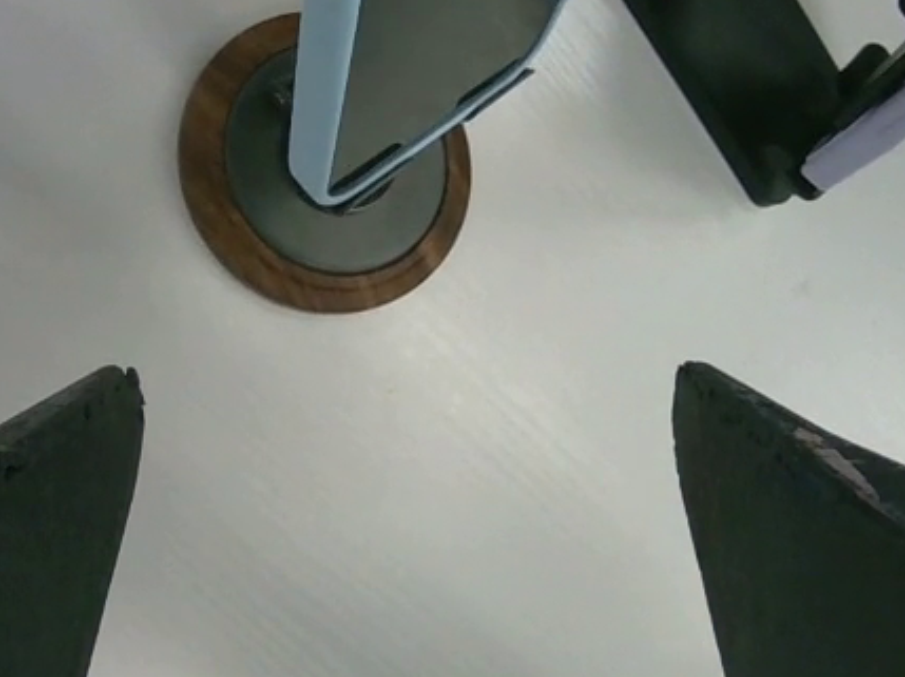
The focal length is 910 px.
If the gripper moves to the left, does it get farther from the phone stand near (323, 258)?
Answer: nope
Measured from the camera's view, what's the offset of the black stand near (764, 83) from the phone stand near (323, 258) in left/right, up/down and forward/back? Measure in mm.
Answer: right 163, up 69, forward 84
